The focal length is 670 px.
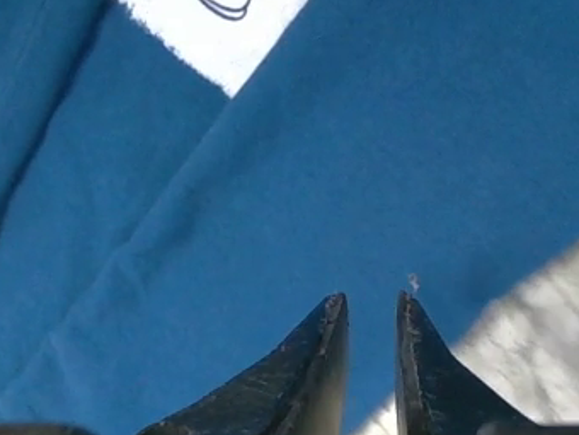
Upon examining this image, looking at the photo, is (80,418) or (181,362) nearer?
(181,362)

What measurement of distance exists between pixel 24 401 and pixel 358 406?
191 millimetres

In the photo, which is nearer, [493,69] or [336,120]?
[493,69]

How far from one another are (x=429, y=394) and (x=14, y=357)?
29.2 cm

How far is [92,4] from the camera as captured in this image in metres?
0.233

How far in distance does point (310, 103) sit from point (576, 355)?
0.323 ft

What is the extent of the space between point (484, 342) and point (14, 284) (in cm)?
22.1

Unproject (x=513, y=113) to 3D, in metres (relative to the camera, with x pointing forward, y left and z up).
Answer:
(0.153, -0.053, 0.025)

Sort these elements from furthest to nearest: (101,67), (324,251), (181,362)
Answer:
(181,362) > (101,67) > (324,251)

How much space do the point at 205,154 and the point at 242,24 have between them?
42 mm

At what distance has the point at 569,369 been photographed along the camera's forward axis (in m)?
0.169

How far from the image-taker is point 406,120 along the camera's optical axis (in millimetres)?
170

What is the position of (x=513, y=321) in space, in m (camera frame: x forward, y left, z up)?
(0.175, -0.061, -0.028)

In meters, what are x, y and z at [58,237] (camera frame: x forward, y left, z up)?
(0.287, 0.092, -0.008)

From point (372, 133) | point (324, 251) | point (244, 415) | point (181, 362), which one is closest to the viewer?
point (244, 415)

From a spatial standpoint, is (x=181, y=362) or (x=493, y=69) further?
(x=181, y=362)

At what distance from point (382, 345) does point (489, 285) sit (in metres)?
0.043

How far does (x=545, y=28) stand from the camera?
143mm

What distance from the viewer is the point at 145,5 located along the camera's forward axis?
0.221 meters

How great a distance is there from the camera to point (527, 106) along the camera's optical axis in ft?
0.495

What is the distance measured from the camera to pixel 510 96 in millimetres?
153

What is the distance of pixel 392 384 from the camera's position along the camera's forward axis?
0.670 ft

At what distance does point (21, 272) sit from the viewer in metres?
0.311
